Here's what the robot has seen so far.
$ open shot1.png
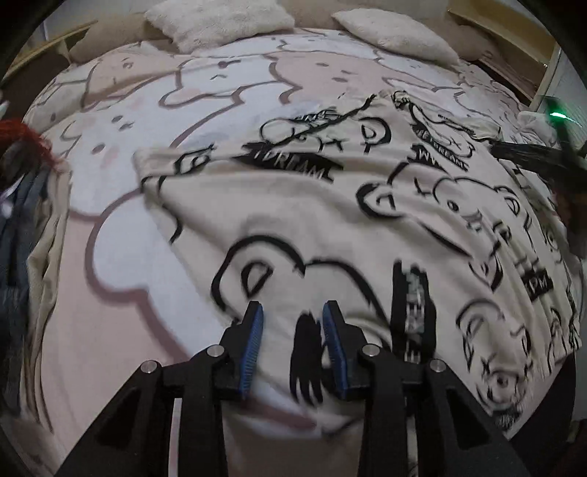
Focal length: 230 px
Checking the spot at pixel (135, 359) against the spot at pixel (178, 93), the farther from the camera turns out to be the spot at pixel (178, 93).
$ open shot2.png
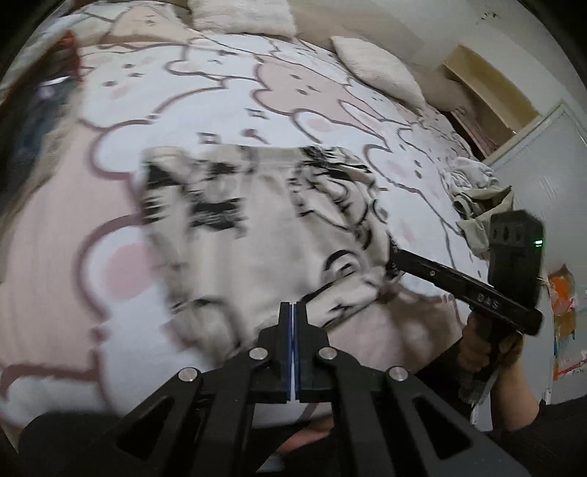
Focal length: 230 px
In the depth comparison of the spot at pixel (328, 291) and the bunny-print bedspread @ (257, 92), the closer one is the spot at pixel (328, 291).
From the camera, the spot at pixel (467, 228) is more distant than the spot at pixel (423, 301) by fifteen centimetres.
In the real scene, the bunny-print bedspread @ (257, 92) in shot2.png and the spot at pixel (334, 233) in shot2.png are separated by twenty-seven centimetres, point to point.
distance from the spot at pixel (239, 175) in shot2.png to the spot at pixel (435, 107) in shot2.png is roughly one hundred fifty-two centimetres
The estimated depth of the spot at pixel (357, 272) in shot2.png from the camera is twenty centimetres.
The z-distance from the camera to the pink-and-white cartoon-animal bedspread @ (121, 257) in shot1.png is thirteen centimetres.
